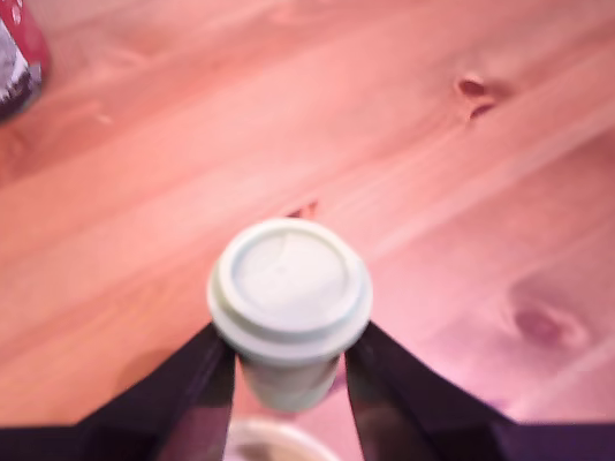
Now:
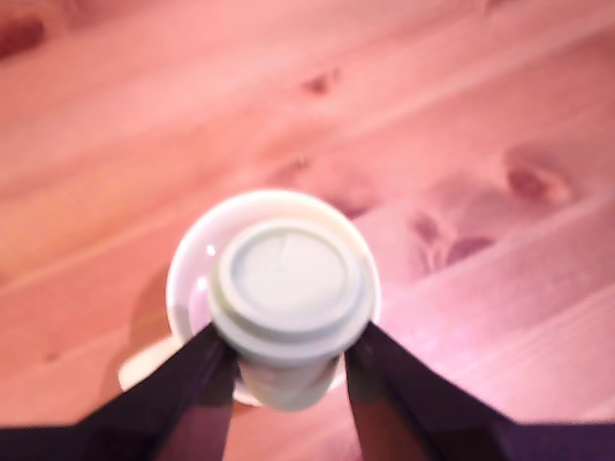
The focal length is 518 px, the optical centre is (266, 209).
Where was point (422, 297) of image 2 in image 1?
out of view
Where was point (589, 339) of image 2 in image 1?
out of view
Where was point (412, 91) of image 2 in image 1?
[400, 222]
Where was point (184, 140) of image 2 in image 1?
[147, 300]
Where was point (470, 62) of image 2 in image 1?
[459, 183]
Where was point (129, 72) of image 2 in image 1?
[82, 221]
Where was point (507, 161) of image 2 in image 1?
[512, 301]
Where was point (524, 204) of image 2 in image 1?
[539, 354]
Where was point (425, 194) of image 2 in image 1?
[426, 349]
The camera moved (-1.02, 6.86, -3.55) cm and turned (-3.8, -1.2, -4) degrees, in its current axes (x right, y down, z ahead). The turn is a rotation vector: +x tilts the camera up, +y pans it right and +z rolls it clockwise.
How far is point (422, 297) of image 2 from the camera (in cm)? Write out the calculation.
Same point in image 1: out of view, so can't triangulate
Depth ~ 28.2 cm
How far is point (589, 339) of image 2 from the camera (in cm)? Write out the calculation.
Same point in image 1: out of view, so can't triangulate
Depth ~ 27.5 cm
